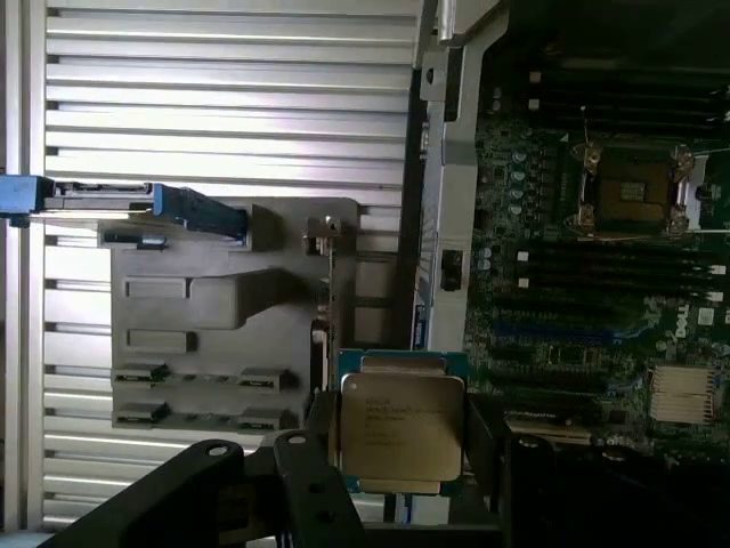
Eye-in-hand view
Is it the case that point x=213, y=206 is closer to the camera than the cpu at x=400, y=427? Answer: no
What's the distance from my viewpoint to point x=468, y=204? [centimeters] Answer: 21.2
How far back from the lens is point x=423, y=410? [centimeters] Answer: 14.0
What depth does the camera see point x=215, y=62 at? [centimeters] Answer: 38.6
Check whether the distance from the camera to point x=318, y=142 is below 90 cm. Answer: yes
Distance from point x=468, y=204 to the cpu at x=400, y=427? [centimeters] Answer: 11.5
